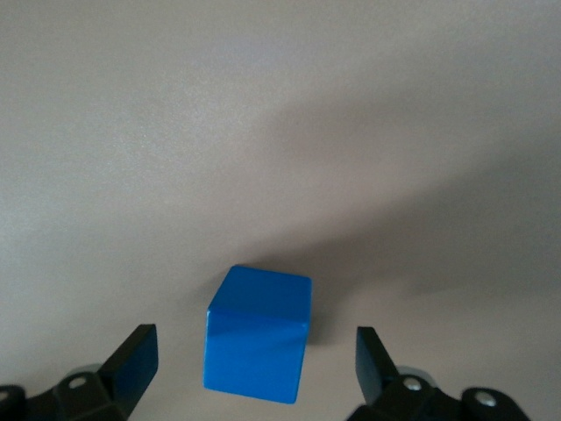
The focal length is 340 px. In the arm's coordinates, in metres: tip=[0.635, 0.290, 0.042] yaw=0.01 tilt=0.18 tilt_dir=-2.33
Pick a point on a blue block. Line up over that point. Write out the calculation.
Blue block: at (258, 332)
Going straight down, the gripper lands at: (260, 335)
Offset right in the picture ≈ 0.000 m
Offset up in the picture ≈ 0.004 m
Picture right, in the arm's axes = (cos(yaw), sin(yaw)) = (cos(0.01), sin(0.01)) = (1.000, 0.010)
Picture up, in the arm's axes = (-sin(yaw), cos(yaw)) = (-0.010, 1.000)
Move = offset right × picture right + offset up × picture up = 0.000 × (1.000, 0.010) + 0.004 × (-0.010, 1.000) = (0.000, 0.004) m
Target = tip + move = (0.635, 0.290) + (0.000, 0.004) = (0.635, 0.294) m
Distance to move = √(0.000² + 0.004²) = 0.004 m
Lined up before the move (within 0.02 m)? 0.004 < 0.02, so yes
